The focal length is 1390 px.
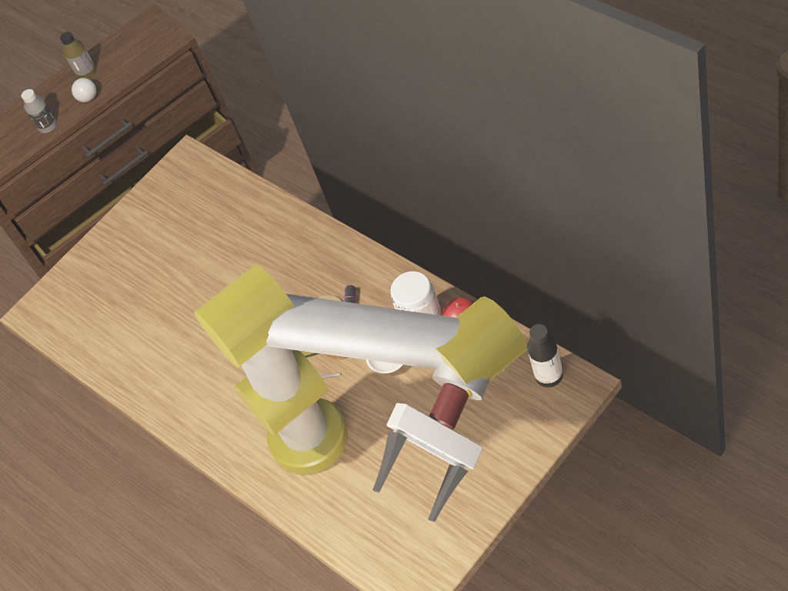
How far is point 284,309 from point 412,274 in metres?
0.47

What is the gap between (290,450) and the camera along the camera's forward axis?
2.43m

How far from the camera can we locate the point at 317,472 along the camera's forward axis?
2.43 meters

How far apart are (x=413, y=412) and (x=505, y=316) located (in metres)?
0.20

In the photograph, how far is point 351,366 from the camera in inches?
100.08

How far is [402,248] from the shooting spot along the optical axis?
11.117 ft

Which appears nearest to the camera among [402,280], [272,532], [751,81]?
[402,280]

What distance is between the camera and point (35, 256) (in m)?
3.44

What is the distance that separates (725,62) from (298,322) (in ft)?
6.62

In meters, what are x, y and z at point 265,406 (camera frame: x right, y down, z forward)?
(-0.208, 0.181, 2.267)

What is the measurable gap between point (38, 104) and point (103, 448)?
2.782 ft

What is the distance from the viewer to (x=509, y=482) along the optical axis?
234.3 cm

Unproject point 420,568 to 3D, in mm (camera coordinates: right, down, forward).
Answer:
(44, 449, 2291)

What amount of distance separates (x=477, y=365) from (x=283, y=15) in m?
1.08

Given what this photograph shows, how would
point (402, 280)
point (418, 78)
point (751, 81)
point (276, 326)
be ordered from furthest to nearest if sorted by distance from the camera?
point (751, 81)
point (418, 78)
point (402, 280)
point (276, 326)

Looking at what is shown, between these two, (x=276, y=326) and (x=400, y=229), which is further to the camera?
(x=400, y=229)

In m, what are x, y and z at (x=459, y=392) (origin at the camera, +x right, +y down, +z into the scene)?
(0.098, 0.146, 2.093)

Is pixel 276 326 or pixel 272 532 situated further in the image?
pixel 272 532

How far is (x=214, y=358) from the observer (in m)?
2.62

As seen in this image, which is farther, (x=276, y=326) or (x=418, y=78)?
(x=418, y=78)

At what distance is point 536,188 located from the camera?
8.788 ft

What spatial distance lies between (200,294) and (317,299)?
0.68 metres

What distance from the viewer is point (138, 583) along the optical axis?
3189 mm
